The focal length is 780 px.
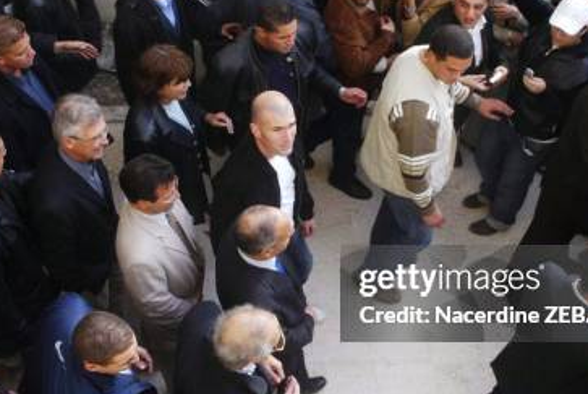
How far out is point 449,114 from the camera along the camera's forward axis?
3.63 metres

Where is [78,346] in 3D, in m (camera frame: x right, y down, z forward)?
(-0.76, 0.53, 2.72)

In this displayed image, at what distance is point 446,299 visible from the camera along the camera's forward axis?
4449mm

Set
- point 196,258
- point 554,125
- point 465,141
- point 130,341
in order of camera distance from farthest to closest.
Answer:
point 465,141, point 554,125, point 196,258, point 130,341

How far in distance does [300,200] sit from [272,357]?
1.04 meters

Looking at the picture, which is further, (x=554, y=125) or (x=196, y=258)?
(x=554, y=125)

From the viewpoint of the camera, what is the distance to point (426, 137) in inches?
139

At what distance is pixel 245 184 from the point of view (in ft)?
11.4

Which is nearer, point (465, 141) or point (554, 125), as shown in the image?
point (554, 125)

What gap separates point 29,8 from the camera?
14.2 feet

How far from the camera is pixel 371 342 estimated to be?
4229 millimetres

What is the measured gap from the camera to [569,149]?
3852 mm

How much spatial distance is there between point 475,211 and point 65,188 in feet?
8.67

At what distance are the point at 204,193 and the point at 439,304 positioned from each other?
1457 millimetres

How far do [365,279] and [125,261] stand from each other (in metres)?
1.61

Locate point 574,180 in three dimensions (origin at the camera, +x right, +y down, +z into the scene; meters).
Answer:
(1.38, -0.08, 3.91)

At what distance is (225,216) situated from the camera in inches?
141

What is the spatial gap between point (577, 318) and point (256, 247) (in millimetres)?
1213

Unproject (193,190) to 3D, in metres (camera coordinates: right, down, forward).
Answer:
(-0.54, -0.04, 4.16)

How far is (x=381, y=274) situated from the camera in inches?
172

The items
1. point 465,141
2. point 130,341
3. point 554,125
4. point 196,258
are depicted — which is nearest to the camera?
point 130,341

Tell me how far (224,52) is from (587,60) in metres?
1.82

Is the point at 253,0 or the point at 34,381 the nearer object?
the point at 34,381
